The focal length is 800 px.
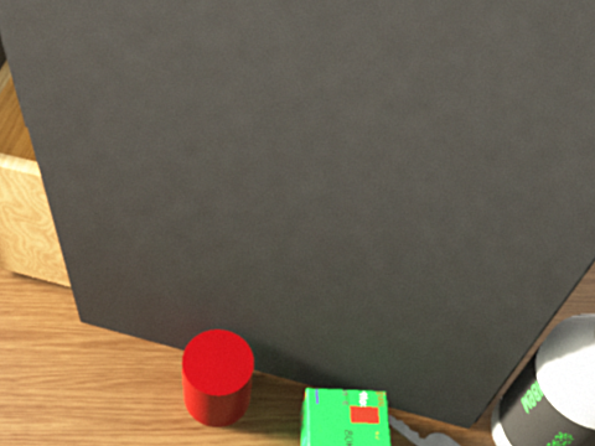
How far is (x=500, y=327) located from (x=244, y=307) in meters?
0.13

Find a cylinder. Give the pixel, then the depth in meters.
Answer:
(217, 378), 0.428 meters

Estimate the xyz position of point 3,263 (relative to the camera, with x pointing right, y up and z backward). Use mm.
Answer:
(-184, -25, -489)

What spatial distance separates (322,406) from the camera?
435 mm

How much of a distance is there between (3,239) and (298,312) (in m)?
0.18

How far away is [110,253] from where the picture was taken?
41.3 centimetres

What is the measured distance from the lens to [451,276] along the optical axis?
0.36 metres

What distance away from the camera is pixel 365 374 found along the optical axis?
0.45 m

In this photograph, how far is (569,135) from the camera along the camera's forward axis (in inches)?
10.98

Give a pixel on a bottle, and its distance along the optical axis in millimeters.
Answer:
[584,389], 388 millimeters

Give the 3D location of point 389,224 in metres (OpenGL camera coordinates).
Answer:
(0.038, -0.001, -0.340)

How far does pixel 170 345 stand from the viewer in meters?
0.48

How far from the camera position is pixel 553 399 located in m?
0.40

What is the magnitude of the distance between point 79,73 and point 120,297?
0.18 metres

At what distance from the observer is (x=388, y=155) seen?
0.31 meters

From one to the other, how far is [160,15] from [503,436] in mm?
311
